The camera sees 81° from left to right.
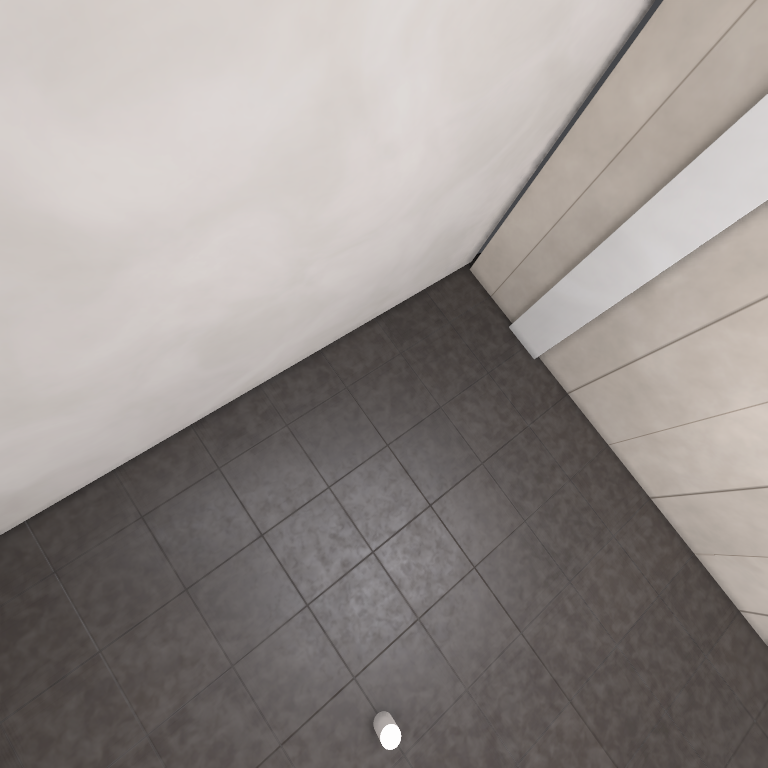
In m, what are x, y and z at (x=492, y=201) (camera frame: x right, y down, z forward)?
(0.410, -0.690, 1.696)

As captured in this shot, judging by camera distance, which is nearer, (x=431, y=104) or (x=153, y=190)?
(x=153, y=190)

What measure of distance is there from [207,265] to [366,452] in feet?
3.60

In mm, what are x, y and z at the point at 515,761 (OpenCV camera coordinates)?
(475, 1363, 1619)

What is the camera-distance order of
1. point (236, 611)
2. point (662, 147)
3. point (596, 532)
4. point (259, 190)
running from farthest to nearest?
point (596, 532)
point (236, 611)
point (662, 147)
point (259, 190)

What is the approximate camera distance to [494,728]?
5.372 feet

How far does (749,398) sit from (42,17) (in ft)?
6.17

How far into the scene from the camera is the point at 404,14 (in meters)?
0.70

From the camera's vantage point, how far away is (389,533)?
1.77 meters

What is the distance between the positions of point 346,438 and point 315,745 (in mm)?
1050

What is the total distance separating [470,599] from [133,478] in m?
1.35

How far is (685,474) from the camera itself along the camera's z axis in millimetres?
1835

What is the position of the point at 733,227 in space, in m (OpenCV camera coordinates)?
(0.972, -0.435, 1.248)

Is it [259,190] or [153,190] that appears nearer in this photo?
[153,190]

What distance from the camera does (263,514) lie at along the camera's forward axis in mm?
1693

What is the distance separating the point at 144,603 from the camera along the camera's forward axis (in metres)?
1.52

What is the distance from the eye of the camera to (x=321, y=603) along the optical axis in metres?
1.64

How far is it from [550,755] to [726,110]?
7.002ft

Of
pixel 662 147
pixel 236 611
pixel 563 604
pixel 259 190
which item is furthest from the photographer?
pixel 563 604

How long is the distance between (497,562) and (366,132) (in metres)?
1.62

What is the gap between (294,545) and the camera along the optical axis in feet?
5.52

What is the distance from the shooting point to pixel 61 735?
4.508ft
